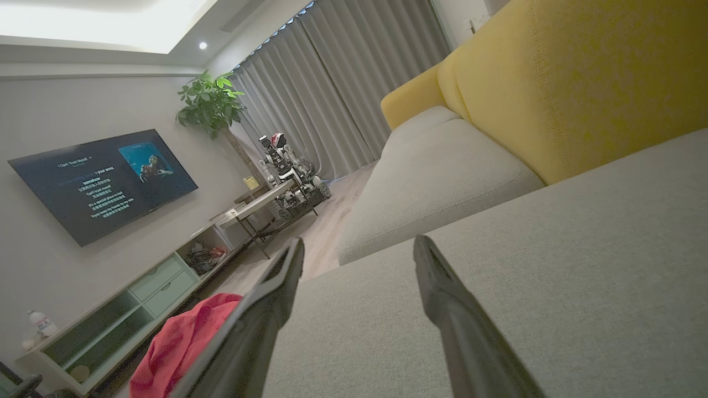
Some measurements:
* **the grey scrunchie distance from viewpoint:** No grey scrunchie visible.
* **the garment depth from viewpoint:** 43 cm.
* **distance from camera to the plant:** 323 cm.
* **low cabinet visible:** Yes.
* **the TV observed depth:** 215 cm.
